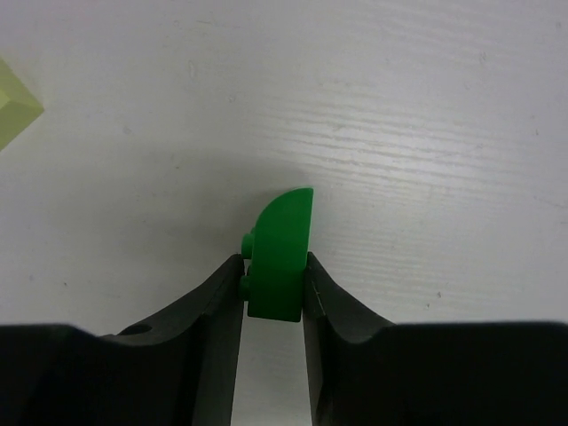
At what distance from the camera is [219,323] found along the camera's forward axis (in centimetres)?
8.8

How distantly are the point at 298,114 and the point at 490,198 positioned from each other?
0.299 feet

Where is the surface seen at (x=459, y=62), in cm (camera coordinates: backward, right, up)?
(-14.7, 7.3, 6.5)

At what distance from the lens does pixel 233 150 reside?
150 millimetres

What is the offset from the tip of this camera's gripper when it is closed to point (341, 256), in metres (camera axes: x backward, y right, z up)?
(-0.006, 0.030, 0.001)

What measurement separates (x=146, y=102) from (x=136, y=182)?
0.034 m

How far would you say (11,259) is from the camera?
155 millimetres

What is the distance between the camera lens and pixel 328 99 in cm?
14.8

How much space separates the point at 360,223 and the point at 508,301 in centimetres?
7.7

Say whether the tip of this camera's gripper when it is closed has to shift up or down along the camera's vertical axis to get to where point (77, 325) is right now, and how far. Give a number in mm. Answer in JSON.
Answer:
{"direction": "down", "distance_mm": 31}

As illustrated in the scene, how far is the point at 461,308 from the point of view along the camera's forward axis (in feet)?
0.515

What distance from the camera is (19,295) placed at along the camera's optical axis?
0.515ft

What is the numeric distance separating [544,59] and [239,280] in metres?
0.155

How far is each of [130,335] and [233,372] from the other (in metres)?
0.053

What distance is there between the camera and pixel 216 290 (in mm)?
101

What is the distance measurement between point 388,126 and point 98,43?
128 millimetres

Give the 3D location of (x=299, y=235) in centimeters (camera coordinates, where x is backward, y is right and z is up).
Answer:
(-11.9, 0.5, -0.7)

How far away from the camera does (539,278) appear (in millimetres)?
155

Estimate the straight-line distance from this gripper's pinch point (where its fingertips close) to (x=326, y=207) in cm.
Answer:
3.2

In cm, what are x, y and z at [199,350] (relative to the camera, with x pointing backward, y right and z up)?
(-6.9, -1.7, -2.7)

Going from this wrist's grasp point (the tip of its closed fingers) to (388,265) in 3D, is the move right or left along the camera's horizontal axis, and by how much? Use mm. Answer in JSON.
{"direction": "right", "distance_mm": 51}

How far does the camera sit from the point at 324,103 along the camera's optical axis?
14.9 cm
